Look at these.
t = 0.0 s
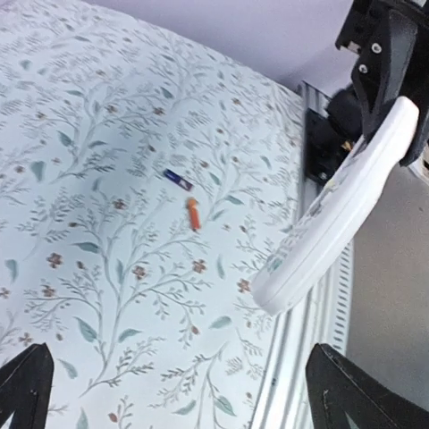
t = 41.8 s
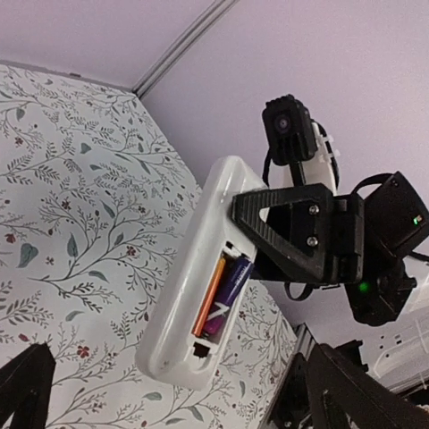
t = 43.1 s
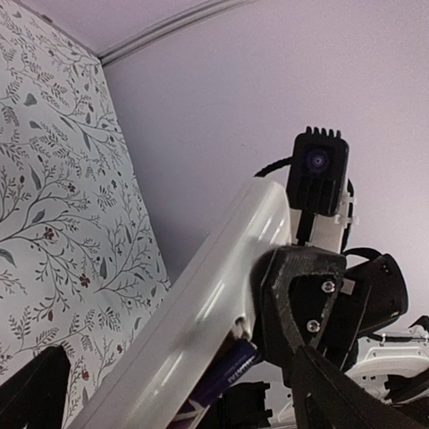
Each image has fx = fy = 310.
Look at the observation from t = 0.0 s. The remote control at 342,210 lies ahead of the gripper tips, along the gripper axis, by 4.7 cm.
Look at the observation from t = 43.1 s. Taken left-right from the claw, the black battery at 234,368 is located 1.8 cm right.
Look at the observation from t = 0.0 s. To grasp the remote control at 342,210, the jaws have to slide right.
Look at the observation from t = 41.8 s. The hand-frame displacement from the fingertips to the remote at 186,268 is 0.3 cm right, 0.0 cm up and 5.8 cm forward.
